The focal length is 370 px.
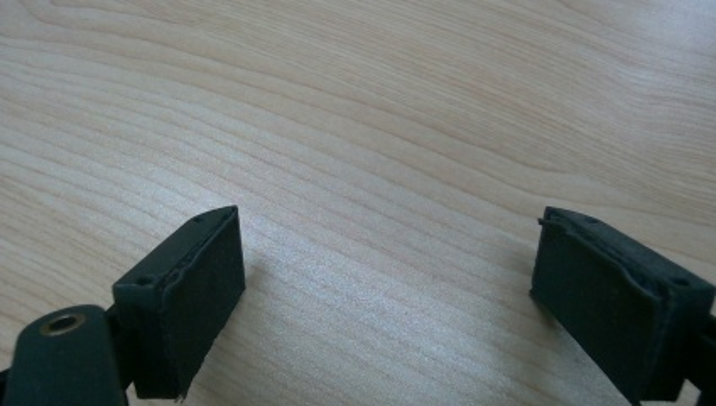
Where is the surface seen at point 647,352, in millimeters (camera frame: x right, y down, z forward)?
(46, 24, 58)

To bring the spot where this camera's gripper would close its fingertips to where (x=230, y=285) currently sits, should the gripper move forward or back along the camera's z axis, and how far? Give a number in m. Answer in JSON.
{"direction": "back", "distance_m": 0.030}

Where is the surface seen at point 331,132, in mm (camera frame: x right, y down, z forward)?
(-9, -24, 128)

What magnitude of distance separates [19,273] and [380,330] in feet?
0.341

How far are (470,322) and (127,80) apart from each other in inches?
5.81

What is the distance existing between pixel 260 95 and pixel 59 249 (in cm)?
8.0

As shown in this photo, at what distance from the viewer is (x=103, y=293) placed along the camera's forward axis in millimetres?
102

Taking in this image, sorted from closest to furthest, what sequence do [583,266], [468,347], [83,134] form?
[583,266] → [468,347] → [83,134]

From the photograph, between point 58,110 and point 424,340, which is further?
point 58,110

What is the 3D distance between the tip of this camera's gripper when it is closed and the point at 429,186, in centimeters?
1.9

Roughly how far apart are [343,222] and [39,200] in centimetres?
9.6

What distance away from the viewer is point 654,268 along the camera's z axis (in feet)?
0.198

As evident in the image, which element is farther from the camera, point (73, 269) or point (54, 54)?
point (54, 54)

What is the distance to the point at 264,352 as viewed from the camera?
0.096 m

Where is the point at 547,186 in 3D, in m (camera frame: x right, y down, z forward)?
(0.061, -0.005, 0.118)

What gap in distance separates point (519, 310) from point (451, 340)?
2.1cm

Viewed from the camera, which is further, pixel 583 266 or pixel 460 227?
pixel 460 227

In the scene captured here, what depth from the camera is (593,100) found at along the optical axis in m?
0.134

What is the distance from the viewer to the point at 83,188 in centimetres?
11.7

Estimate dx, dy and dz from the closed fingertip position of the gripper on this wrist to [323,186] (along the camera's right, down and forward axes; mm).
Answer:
(-20, -12, 6)

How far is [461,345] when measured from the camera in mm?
97

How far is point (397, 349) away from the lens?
0.316 ft

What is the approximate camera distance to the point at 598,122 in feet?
0.425

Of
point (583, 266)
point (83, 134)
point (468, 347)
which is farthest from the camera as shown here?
point (83, 134)

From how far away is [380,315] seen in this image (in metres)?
0.100

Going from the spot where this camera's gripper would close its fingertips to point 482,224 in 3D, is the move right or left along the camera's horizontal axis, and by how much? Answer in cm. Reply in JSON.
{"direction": "right", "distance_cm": 2.9}

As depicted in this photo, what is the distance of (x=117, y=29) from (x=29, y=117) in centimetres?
5.1
